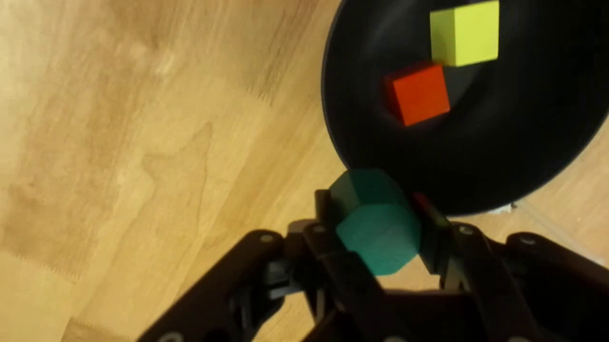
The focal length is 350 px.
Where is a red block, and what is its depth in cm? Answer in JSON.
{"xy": [421, 95], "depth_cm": 23.4}
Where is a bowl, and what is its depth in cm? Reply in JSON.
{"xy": [495, 156], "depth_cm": 24.5}
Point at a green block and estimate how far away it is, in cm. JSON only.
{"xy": [379, 240], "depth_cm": 14.7}
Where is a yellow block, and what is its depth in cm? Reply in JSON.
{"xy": [475, 34], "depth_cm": 21.8}
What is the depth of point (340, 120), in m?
0.229
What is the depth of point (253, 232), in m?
0.122
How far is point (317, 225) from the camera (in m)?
0.127
